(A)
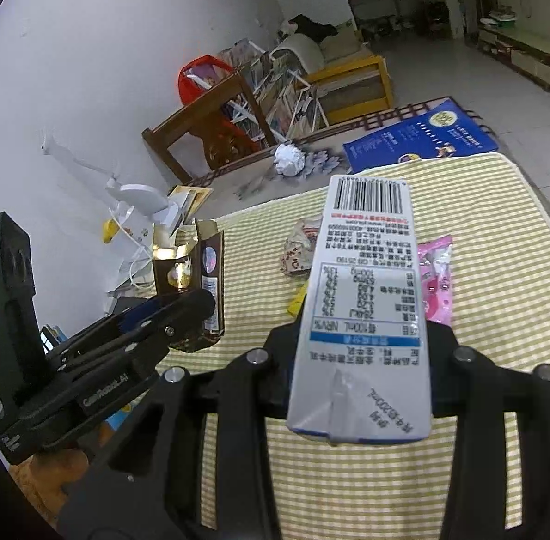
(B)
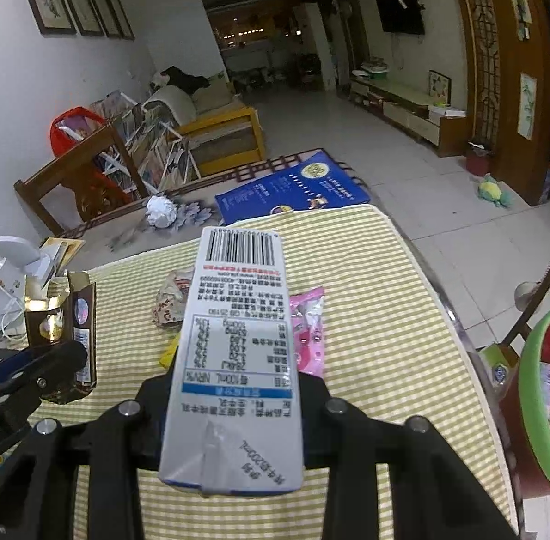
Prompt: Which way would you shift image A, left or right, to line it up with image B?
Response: Left.

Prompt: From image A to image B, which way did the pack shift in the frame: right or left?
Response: Left.

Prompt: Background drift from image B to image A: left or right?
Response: Right.

